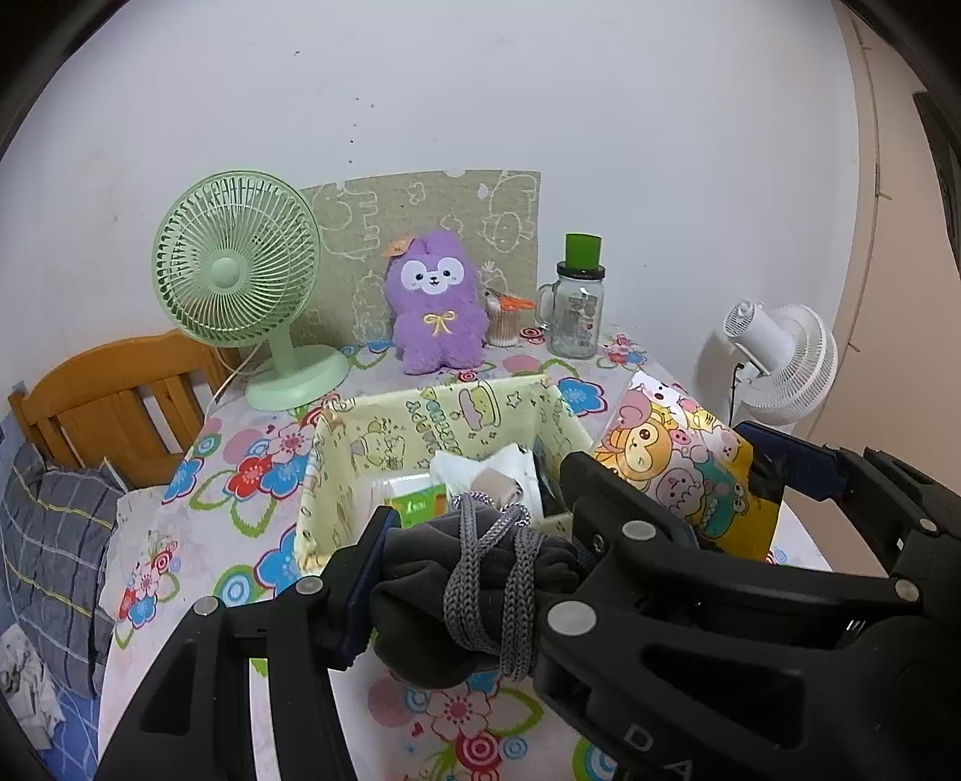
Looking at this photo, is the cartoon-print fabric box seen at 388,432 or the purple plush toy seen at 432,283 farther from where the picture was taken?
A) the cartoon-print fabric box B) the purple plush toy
B
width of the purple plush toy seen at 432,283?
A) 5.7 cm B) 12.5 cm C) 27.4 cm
B
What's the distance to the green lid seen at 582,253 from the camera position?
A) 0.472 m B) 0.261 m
A
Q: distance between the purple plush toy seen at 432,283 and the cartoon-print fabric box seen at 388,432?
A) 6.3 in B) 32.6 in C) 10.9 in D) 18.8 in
C
